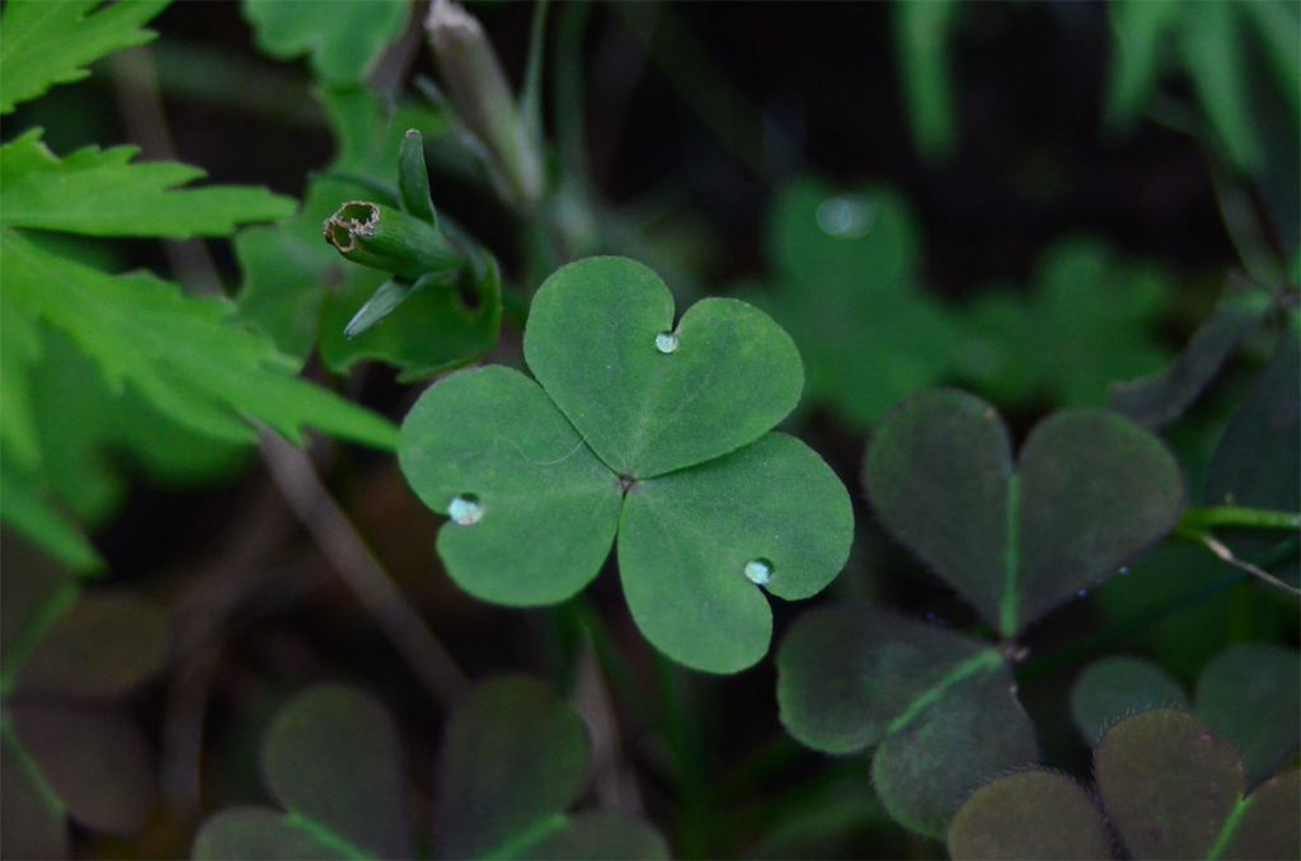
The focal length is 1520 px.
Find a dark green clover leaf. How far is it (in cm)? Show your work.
Position in the image: (634, 465)
Edge pixels: (435, 386), (849, 546)
Size in pixels = √((849 - 435)² + (546 - 386)²) = 444 px
True size ≈ 2.0 cm
Distance from the camera = focal length · true size / size in pixels = 1520 · 2.0 / 444 = 6.8 cm
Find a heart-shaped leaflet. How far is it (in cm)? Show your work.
Position in the image: (1020, 506)
Edge pixels: (864, 480), (1177, 520)
Size in pixels = √((1177 - 864)² + (520 - 480)²) = 316 px
True size ≈ 1.6 cm
Distance from the camera = focal length · true size / size in pixels = 1520 · 1.6 / 316 = 7.7 cm
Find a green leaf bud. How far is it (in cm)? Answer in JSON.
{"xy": [390, 240], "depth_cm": 6.9}
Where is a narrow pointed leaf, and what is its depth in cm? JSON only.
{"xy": [416, 178], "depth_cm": 7.1}
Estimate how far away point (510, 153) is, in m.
0.086
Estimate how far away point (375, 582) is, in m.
0.112
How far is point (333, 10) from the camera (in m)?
0.086
